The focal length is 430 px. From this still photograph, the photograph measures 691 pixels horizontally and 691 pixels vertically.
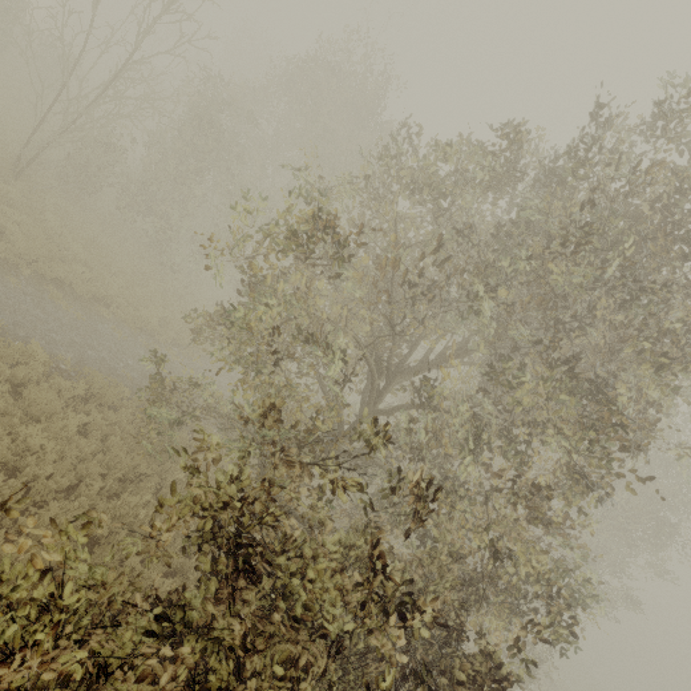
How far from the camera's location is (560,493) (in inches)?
267

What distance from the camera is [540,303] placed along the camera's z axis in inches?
245

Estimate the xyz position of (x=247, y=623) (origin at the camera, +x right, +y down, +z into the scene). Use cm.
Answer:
(-81, 232, 343)

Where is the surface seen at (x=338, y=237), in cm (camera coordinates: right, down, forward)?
(-9, -134, 541)

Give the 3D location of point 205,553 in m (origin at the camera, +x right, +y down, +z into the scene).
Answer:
(-1.37, 2.04, 4.06)

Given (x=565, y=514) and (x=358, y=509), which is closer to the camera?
(x=565, y=514)

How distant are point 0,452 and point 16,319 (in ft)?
14.6

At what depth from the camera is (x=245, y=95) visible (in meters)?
20.8

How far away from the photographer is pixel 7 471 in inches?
299

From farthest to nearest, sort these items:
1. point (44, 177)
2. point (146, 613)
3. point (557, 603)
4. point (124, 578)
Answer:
point (44, 177)
point (557, 603)
point (146, 613)
point (124, 578)

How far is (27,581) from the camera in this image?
2727 millimetres

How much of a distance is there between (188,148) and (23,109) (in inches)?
297

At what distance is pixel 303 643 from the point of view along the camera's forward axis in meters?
3.73

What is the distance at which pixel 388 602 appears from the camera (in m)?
3.67

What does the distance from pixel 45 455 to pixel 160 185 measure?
13876mm

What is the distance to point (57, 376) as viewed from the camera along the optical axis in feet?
32.6

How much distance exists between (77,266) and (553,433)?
14.1 metres

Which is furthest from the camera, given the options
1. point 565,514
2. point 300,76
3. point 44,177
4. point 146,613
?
point 300,76

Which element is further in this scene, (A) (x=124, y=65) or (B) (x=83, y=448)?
(A) (x=124, y=65)

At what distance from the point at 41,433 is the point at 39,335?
135 inches

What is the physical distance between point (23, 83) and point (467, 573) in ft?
90.3
